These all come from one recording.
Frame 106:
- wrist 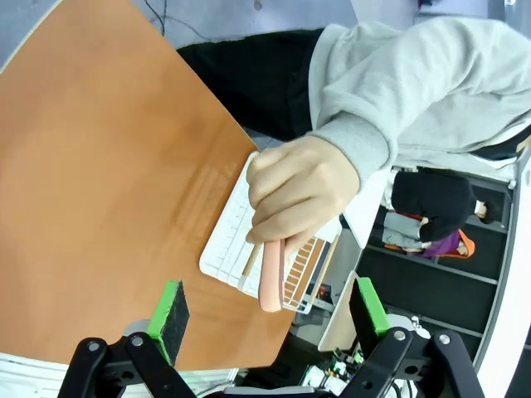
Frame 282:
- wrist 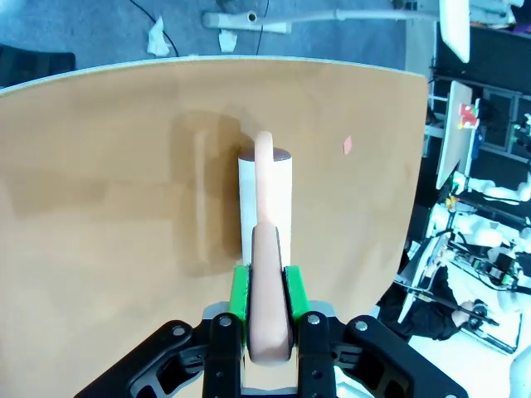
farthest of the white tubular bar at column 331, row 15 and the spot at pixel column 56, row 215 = The white tubular bar at column 331, row 15
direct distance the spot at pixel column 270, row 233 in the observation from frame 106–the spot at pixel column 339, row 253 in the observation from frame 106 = 399 cm
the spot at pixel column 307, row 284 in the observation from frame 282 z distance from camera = 39 cm
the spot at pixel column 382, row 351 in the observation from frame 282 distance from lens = 9 cm
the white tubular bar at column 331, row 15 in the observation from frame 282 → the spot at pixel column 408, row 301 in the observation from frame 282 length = 187 cm
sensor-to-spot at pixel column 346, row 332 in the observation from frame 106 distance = 229 cm
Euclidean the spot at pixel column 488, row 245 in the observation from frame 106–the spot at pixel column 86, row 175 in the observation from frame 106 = 548 cm
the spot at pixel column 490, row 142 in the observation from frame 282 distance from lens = 341 cm
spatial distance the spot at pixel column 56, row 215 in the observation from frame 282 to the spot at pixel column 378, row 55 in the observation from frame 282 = 257 cm
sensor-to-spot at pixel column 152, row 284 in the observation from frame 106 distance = 55 cm
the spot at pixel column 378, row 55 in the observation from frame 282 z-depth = 214 cm
